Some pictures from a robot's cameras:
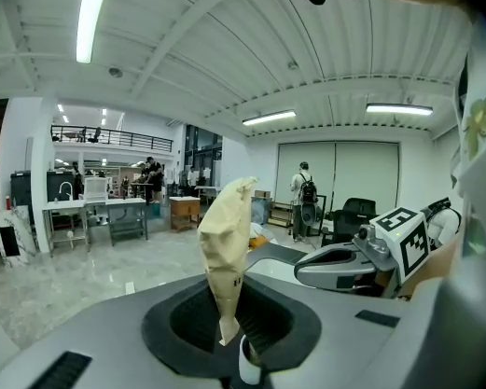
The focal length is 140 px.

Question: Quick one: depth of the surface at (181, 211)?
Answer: Approximately 2.92 m.

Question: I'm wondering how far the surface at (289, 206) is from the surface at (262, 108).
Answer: Approximately 2.96 m.

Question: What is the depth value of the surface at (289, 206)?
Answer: Approximately 4.53 m.

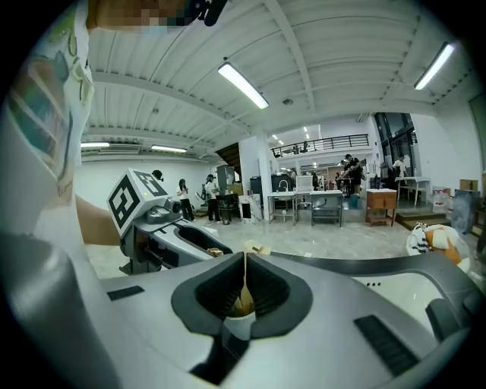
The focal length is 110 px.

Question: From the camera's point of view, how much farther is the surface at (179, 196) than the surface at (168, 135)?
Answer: Approximately 0.86 m.

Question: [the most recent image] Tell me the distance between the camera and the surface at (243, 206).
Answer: Approximately 3.49 m.

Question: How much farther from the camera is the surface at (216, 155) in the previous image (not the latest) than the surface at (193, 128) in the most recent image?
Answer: 2.50 m.

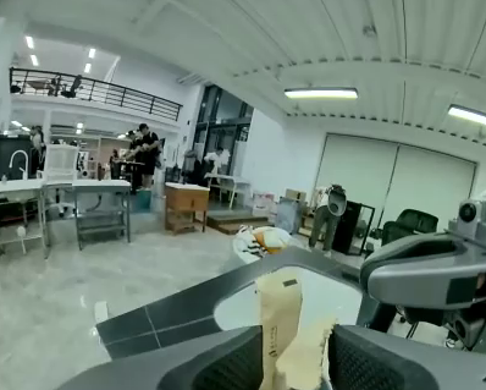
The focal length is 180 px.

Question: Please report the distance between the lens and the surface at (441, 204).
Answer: Approximately 2.57 m.

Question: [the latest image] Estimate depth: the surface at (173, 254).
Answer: Approximately 2.37 m.

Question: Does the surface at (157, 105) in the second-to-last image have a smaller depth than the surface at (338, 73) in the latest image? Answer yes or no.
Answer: Yes.

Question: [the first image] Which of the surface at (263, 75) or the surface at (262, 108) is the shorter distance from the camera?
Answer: The surface at (263, 75).

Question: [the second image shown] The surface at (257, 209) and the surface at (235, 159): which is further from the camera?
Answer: The surface at (235, 159).

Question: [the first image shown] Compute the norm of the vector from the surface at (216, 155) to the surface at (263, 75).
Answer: Approximately 3.81 m.

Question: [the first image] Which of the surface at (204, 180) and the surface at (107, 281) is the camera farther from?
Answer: The surface at (204, 180).

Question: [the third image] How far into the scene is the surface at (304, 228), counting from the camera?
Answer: Approximately 4.47 m.

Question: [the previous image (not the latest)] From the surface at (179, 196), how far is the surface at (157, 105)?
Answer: Approximately 2.88 m.

